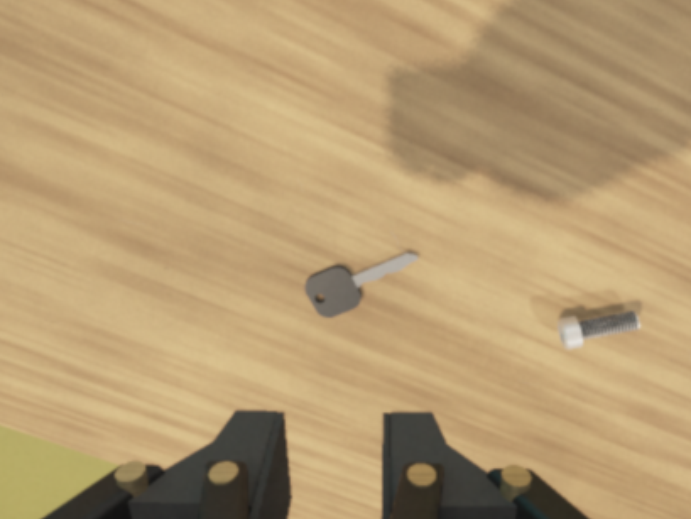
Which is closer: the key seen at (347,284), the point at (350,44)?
The point at (350,44).
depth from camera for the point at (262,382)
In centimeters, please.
24.3 cm.
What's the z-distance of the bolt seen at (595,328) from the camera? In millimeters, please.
212 mm.
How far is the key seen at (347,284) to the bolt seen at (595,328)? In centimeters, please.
9.8 cm.
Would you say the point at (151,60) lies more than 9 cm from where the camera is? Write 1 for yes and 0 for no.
1
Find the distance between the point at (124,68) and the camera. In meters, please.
0.195 m.
